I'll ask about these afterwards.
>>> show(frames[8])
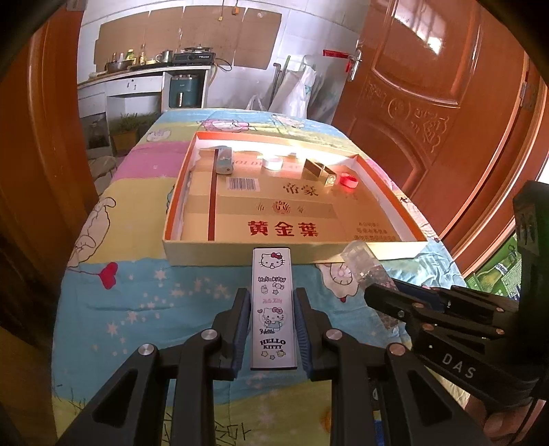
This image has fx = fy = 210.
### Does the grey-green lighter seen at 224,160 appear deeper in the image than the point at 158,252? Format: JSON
{"estimate": true}

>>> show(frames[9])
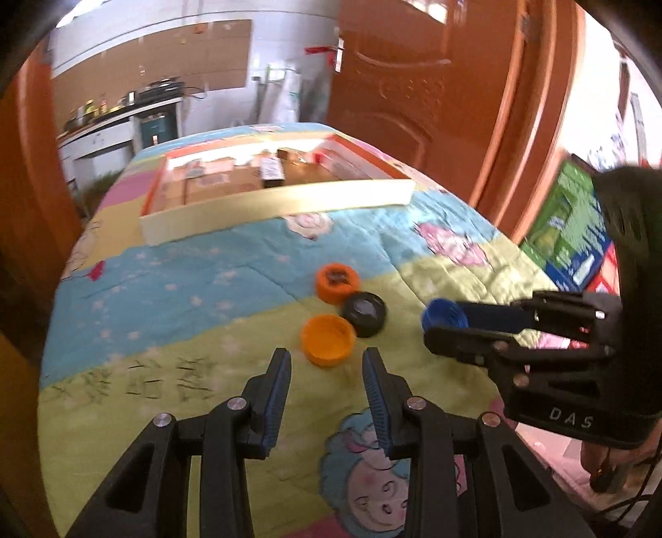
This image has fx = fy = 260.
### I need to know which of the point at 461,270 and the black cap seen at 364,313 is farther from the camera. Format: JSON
{"estimate": "point at 461,270"}

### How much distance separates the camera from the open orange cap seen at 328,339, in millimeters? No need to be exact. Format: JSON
{"estimate_mm": 146}

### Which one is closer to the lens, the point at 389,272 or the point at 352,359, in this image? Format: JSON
{"estimate": "point at 352,359"}

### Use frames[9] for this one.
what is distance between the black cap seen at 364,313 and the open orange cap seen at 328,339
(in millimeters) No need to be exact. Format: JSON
{"estimate_mm": 28}

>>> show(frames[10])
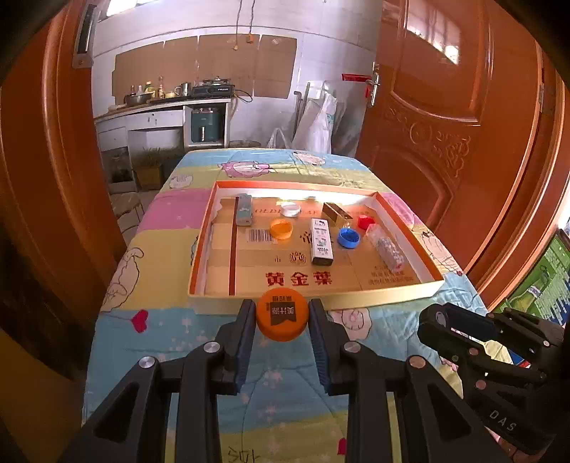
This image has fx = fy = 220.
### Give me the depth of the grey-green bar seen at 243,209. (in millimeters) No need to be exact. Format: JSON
{"estimate_mm": 305}

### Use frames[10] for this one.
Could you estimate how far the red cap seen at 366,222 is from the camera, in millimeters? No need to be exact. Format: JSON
{"estimate_mm": 331}

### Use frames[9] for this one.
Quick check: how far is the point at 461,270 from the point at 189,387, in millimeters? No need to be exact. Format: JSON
{"estimate_mm": 237}

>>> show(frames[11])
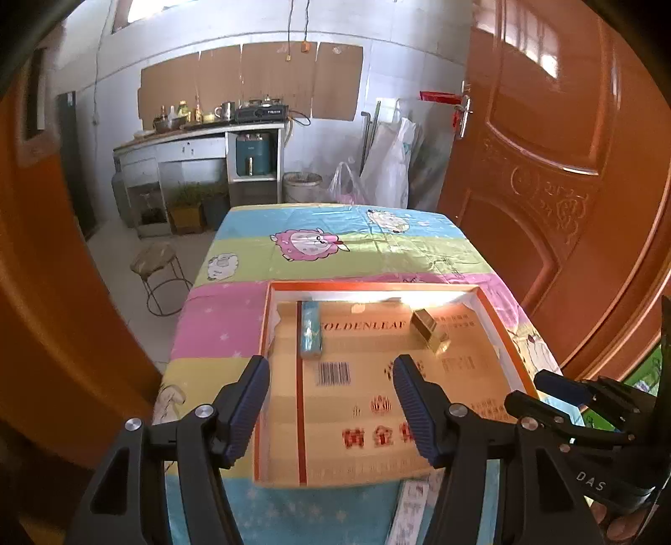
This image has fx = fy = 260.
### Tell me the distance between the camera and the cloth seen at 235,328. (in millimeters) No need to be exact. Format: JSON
{"estimate_mm": 291}

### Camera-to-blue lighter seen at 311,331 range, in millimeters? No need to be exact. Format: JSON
{"estimate_mm": 278}

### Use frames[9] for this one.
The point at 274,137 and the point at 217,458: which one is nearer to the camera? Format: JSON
{"estimate": "point at 217,458"}

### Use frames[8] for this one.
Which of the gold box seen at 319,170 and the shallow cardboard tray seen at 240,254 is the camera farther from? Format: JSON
{"estimate": "gold box"}

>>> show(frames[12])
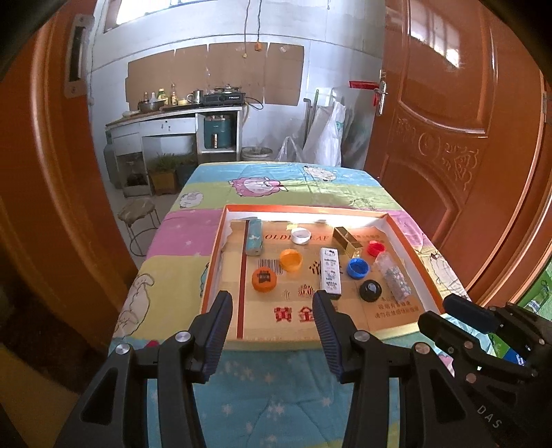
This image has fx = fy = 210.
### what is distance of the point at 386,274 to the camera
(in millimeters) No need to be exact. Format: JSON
{"estimate_mm": 270}

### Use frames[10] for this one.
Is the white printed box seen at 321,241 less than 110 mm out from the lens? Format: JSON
{"estimate": false}

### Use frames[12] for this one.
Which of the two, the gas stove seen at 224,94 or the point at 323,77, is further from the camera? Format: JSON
{"estimate": "point at 323,77"}

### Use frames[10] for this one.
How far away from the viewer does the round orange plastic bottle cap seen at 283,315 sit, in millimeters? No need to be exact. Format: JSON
{"estimate_mm": 114}

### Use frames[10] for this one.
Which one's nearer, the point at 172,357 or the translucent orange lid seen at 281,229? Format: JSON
{"estimate": "point at 172,357"}

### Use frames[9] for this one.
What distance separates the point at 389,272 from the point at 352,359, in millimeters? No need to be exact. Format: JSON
{"estimate_mm": 86}

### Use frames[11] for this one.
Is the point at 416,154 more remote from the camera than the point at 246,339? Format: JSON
{"estimate": true}

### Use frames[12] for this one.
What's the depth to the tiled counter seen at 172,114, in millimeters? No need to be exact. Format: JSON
{"estimate_mm": 1232}

